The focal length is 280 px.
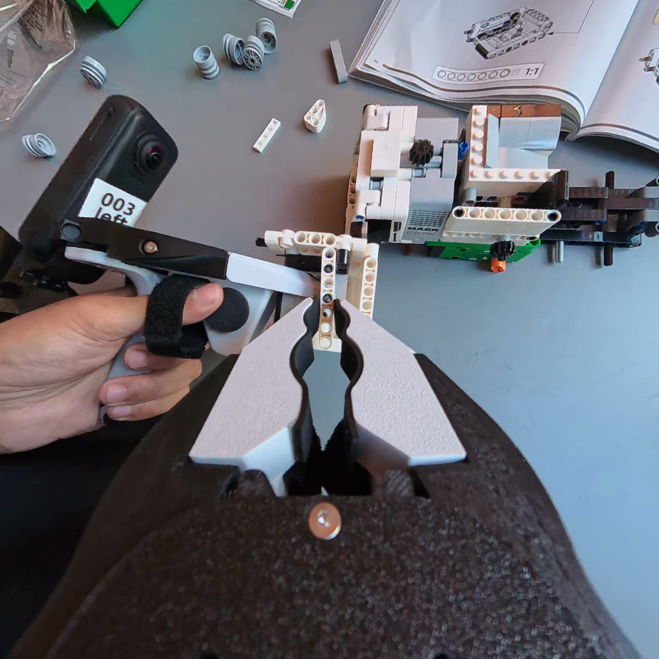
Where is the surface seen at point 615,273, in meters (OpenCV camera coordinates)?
(0.208, -0.041, 0.201)

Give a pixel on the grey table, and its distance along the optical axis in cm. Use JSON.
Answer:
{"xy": [499, 356], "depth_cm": 20.4}

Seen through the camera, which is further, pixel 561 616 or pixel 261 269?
pixel 261 269

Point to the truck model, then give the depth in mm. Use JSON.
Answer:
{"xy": [446, 189], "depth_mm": 158}

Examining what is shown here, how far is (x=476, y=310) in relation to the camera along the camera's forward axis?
0.690ft

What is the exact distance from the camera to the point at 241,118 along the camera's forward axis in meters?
0.255

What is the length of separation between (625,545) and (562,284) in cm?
17.7

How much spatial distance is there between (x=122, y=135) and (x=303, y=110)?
0.154 metres

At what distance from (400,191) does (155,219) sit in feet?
0.726

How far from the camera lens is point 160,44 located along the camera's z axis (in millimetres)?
275

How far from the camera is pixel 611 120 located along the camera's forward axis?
200 millimetres

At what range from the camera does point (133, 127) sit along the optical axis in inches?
6.52

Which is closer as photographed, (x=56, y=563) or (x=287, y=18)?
(x=56, y=563)

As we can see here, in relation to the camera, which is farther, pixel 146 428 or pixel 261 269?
pixel 146 428

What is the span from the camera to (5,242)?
98.8 centimetres

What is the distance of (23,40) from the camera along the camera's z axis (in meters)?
0.276

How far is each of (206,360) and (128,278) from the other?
0.083 metres

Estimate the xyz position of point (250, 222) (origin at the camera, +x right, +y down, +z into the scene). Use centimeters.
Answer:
(-6.9, -9.3, 24.2)

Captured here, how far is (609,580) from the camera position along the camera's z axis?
0.586 feet
